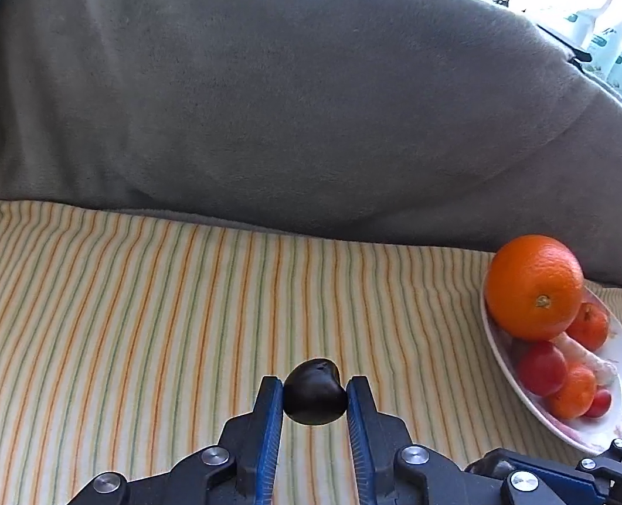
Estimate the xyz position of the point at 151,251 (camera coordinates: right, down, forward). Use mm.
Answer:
(-93, -2, 198)

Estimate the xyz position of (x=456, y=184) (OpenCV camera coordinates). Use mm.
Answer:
(98, -48, 229)

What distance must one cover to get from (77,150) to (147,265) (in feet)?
0.302

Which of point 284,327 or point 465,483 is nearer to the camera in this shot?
point 465,483

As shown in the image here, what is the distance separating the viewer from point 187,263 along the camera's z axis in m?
0.198

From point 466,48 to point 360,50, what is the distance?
58 mm

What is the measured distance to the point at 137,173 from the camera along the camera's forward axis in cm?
20.5

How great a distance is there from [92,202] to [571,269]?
0.293 meters

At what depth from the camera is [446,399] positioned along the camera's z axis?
0.172 m

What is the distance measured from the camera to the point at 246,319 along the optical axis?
0.595ft

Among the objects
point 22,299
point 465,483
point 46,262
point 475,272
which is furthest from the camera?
point 475,272

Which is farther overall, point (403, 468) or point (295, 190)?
point (295, 190)

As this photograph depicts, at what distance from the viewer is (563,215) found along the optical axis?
26.2 centimetres

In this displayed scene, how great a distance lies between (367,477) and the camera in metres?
0.066

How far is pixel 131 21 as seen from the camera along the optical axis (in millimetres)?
145

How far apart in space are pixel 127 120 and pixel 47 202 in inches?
3.24

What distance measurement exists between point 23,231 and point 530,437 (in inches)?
13.46

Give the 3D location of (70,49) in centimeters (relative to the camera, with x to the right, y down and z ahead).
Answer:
(-13.6, -12.1, 14.8)

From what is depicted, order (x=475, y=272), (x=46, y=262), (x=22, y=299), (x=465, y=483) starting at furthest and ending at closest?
(x=475, y=272), (x=46, y=262), (x=22, y=299), (x=465, y=483)

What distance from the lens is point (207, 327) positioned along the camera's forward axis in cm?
17.2

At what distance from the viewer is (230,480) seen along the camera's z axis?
0.227 feet

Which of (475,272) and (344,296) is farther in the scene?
(475,272)

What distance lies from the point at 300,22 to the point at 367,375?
18.1 cm
